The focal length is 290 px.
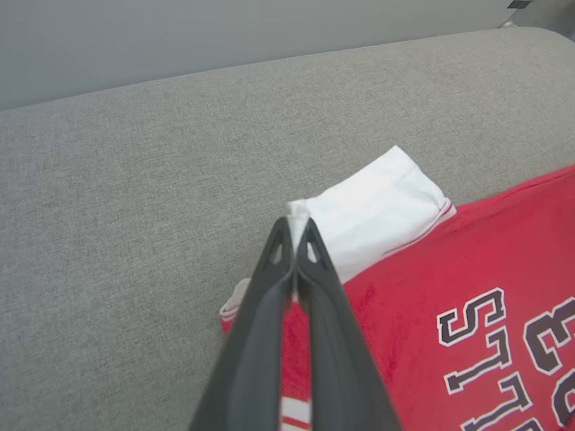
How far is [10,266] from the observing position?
0.182m

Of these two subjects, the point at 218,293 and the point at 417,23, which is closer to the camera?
the point at 218,293

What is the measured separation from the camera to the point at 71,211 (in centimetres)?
20.2

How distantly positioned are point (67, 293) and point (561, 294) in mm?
382

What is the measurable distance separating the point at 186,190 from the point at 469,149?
0.271 m

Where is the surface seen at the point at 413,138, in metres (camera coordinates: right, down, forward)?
(0.122, -0.075, 0.282)

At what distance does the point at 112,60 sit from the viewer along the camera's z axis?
43.2 centimetres

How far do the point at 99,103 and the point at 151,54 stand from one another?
249 millimetres

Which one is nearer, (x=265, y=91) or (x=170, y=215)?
(x=170, y=215)

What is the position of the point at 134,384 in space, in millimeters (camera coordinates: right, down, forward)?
(-90, 100, 171)

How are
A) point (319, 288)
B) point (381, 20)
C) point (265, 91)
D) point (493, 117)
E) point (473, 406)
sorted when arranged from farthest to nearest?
point (381, 20)
point (493, 117)
point (265, 91)
point (473, 406)
point (319, 288)

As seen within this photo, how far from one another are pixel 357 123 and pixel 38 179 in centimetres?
26.7

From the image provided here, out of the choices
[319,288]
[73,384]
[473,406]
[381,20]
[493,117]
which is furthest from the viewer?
[381,20]

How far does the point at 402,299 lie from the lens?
217mm

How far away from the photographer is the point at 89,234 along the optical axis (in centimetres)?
19.7

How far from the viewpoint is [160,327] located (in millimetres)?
184

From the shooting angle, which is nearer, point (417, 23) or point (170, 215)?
point (170, 215)

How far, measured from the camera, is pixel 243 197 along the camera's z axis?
226 millimetres

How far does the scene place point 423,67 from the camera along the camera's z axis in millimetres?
343

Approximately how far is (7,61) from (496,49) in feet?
2.277

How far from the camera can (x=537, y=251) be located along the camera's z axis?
0.258m

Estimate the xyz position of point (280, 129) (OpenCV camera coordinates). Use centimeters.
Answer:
(-0.6, -7.7, 26.0)

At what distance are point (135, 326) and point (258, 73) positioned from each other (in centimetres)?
25.7
